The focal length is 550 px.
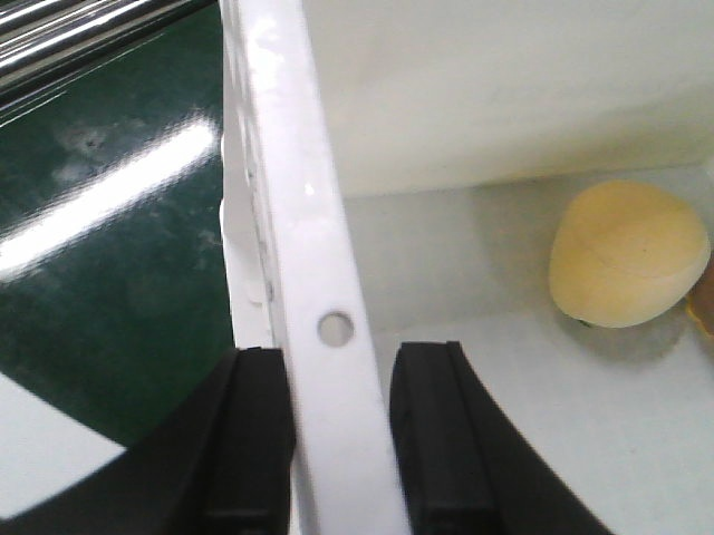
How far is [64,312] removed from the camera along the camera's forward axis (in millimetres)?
363

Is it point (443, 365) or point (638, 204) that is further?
point (638, 204)

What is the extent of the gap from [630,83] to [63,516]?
30.2 centimetres

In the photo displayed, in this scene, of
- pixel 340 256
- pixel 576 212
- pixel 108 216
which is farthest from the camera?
pixel 108 216

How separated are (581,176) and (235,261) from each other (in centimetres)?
25.1

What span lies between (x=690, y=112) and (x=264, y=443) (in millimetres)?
347

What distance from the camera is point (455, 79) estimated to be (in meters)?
0.236

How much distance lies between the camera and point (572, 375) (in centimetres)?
33.7

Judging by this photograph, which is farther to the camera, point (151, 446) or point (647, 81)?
point (647, 81)

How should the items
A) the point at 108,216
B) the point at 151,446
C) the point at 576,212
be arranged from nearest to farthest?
the point at 151,446 < the point at 576,212 < the point at 108,216

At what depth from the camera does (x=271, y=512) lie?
0.222ft

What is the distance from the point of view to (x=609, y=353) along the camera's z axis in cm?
34.6

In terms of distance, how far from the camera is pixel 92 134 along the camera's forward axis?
16.79 inches

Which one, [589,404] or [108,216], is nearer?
[589,404]

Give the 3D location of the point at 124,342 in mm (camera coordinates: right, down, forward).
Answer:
(-144, 65, 363)

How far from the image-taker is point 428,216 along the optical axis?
0.370 metres

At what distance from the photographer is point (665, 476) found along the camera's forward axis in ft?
1.053

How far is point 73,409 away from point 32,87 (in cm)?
25.2

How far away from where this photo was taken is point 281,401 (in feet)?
0.288

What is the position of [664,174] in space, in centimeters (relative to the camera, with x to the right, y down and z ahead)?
(23.5, -5.1, 40.8)

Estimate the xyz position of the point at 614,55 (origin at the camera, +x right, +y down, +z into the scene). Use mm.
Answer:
(121, -85, 250)

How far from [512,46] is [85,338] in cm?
30.4

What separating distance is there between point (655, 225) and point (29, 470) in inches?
14.62
